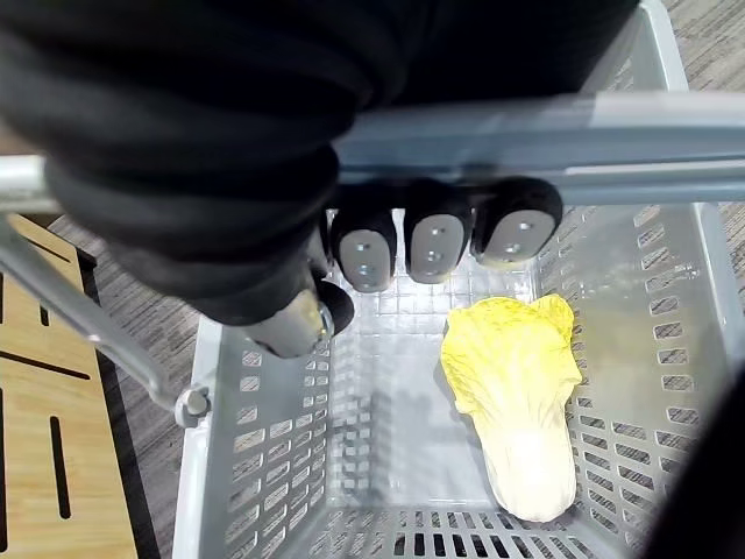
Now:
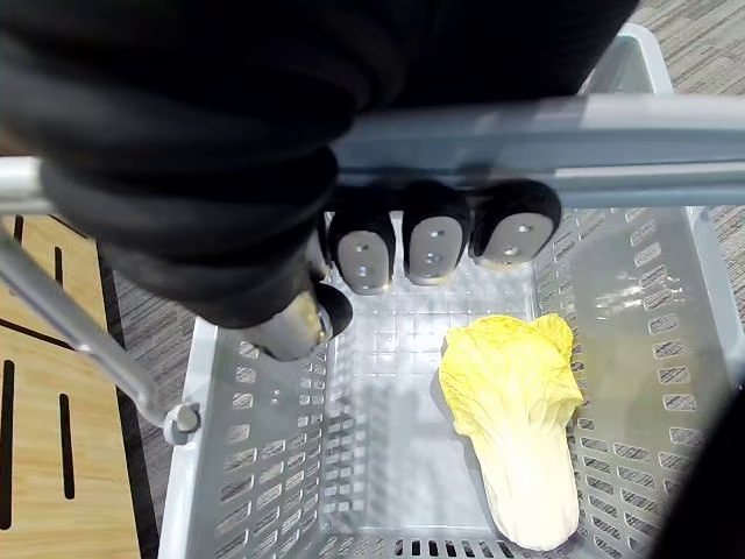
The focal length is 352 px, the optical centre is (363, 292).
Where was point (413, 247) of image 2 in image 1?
on the gripper
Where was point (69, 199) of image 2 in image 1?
on the gripper
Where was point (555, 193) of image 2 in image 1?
on the gripper
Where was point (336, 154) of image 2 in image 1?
on the gripper
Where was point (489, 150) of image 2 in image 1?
on the gripper
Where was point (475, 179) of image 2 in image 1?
on the gripper
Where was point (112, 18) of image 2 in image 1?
on the gripper
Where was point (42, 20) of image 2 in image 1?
on the gripper
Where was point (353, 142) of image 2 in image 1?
on the gripper
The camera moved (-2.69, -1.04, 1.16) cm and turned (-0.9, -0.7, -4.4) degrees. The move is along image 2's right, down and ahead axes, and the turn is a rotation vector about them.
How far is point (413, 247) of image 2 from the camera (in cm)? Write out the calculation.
In image 1: it moves with the camera, so can't triangulate
Estimated depth ~ 9.0 cm
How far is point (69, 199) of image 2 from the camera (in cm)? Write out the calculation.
In image 1: it moves with the camera, so can't triangulate
Estimated depth ~ 4.8 cm
